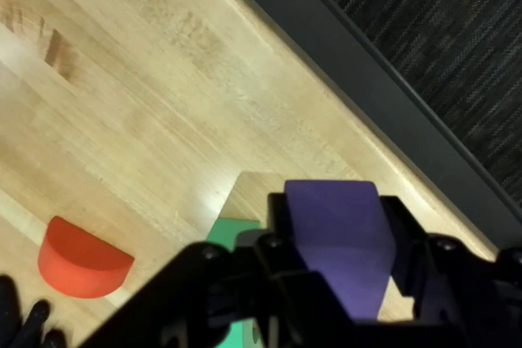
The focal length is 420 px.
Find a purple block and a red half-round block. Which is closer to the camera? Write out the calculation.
Purple block: at (340, 227), depth ≈ 14.7 cm
Red half-round block: at (85, 262), depth ≈ 34.8 cm
Depths: 14.7 < 34.8
Answer: purple block
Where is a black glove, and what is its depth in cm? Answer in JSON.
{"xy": [0, 337], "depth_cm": 43.0}
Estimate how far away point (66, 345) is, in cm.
43.8
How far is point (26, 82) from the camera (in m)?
0.324
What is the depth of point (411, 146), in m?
1.338
